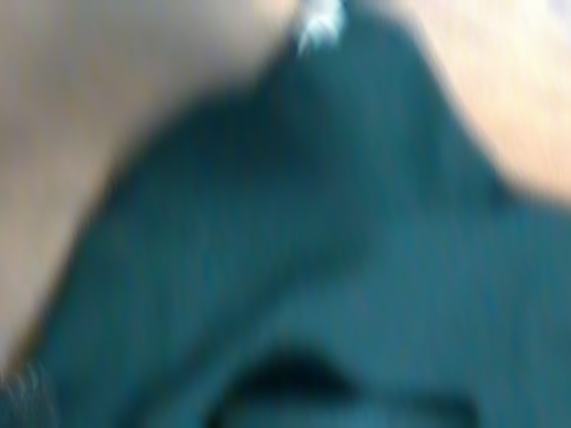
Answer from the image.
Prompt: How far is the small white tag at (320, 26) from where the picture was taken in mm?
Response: 249 mm

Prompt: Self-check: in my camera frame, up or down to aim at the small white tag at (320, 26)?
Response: up

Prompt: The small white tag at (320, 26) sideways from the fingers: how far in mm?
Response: right 4 mm

